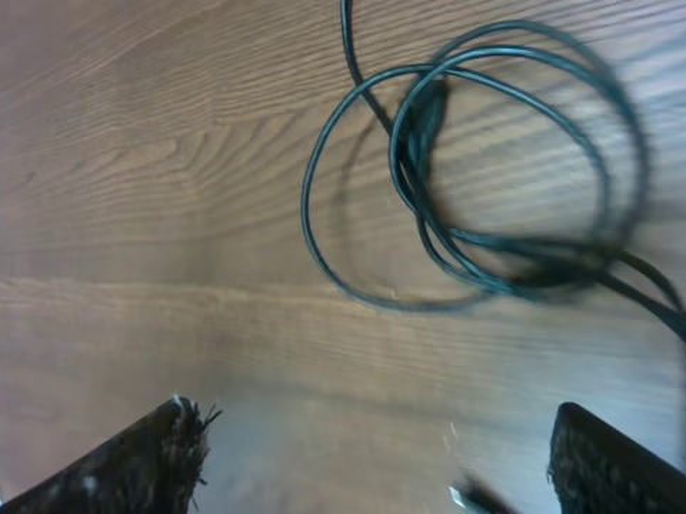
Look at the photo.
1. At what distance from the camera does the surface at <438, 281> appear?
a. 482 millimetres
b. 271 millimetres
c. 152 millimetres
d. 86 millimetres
b
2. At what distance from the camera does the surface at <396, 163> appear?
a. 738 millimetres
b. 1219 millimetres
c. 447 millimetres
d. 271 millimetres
d
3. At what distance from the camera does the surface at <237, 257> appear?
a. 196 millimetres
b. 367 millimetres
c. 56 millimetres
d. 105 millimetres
b
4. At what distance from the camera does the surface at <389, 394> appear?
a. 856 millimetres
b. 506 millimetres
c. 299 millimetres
c
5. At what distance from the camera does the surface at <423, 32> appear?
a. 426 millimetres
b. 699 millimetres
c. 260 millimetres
c
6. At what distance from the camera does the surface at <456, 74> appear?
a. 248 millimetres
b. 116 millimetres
a
